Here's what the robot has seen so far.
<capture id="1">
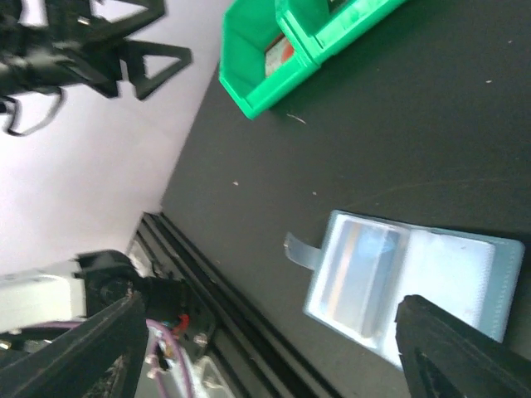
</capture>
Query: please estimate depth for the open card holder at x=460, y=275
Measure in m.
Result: 0.208 m
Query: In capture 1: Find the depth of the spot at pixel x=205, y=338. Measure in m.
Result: 0.403 m
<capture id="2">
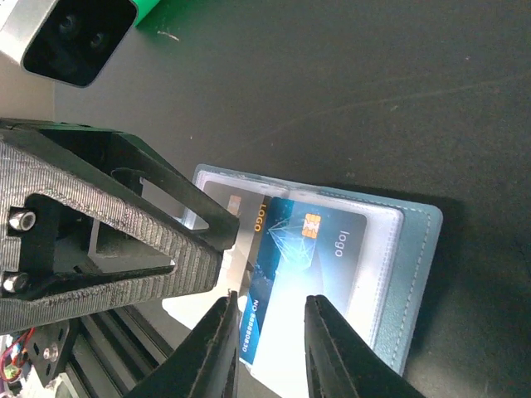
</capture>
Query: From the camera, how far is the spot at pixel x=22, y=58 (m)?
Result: 0.111 m
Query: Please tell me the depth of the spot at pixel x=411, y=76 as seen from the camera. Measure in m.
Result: 0.153 m
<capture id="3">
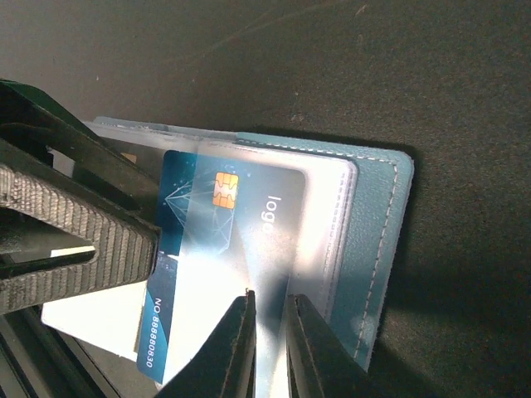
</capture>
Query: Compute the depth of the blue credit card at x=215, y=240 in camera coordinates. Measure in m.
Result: 0.106 m
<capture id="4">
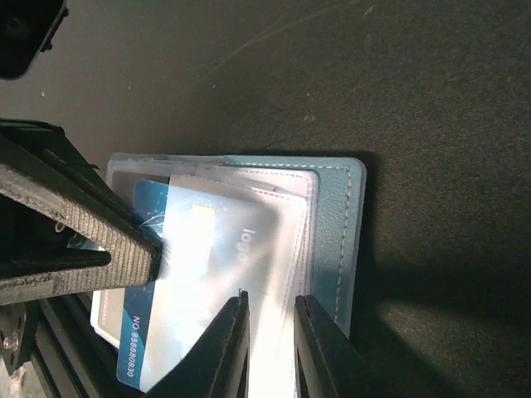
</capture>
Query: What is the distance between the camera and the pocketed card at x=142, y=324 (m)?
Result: 0.124 m
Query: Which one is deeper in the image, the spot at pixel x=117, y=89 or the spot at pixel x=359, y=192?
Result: the spot at pixel x=117, y=89
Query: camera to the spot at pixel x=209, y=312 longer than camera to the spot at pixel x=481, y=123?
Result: yep
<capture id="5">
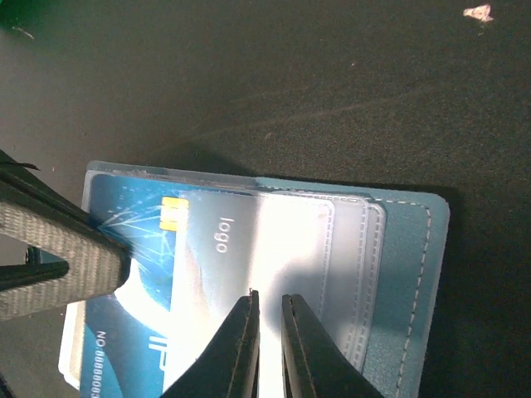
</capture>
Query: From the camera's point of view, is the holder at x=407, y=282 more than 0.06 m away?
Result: yep
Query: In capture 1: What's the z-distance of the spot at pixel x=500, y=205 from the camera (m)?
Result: 0.216 m
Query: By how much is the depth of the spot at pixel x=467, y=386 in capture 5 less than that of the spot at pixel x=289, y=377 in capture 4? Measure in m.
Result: 0.025 m
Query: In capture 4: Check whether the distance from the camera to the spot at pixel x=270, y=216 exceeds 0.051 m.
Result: yep
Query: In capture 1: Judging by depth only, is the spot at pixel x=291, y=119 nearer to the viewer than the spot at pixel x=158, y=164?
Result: yep
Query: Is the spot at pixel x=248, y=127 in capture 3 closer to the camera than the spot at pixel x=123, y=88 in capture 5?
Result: yep
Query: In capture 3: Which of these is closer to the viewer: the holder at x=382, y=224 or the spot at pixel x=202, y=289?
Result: the holder at x=382, y=224
